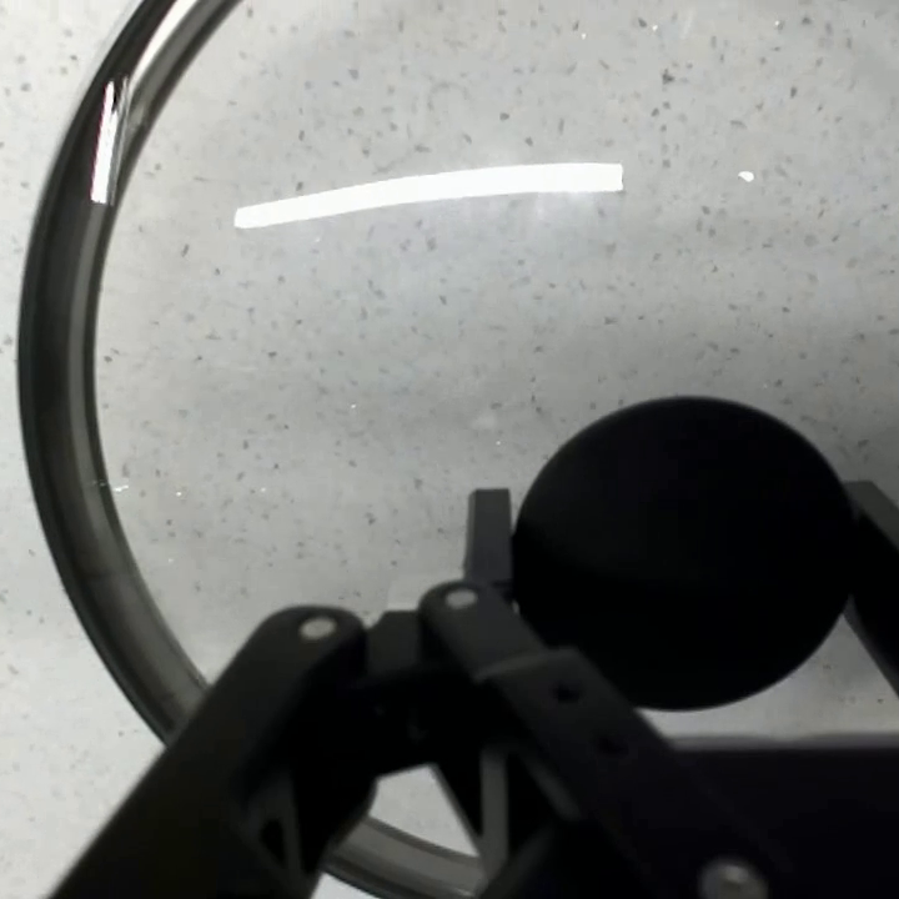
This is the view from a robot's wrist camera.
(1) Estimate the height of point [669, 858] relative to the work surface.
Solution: around 22.0cm
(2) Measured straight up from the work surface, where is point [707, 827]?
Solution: around 21.6cm
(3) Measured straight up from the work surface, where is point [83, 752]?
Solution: around 0.0cm
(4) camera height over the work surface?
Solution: around 27.6cm
